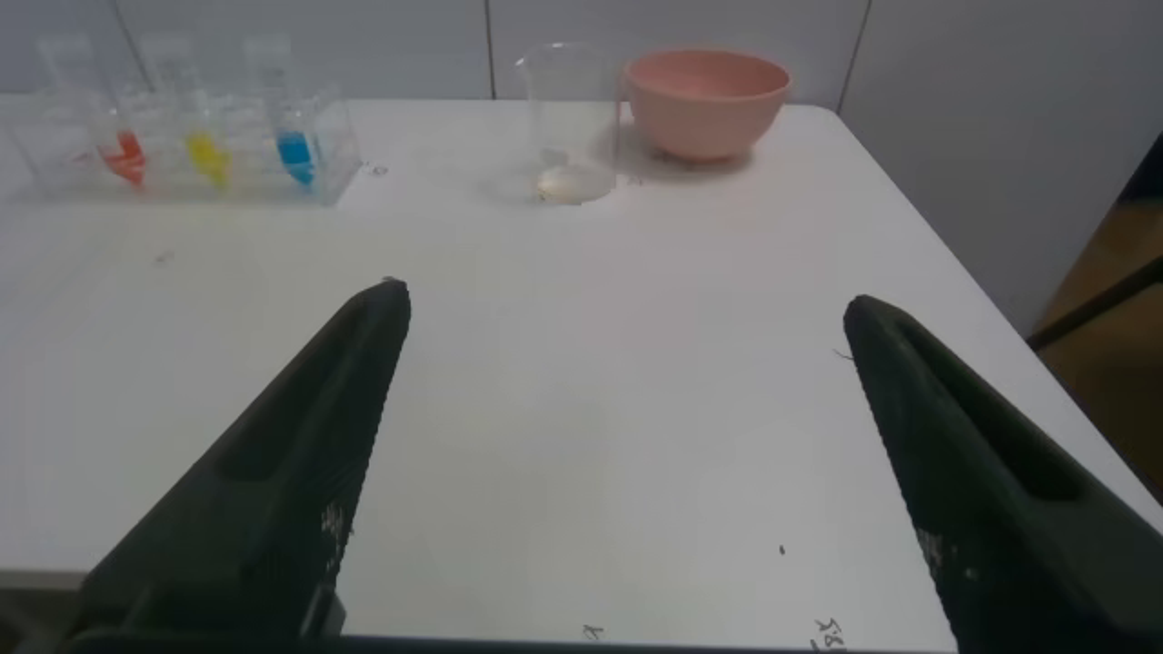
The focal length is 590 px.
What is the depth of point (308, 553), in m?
0.077
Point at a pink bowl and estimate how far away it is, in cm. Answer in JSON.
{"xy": [696, 124], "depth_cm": 49.4}
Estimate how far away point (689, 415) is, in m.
0.315
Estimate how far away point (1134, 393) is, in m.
1.342
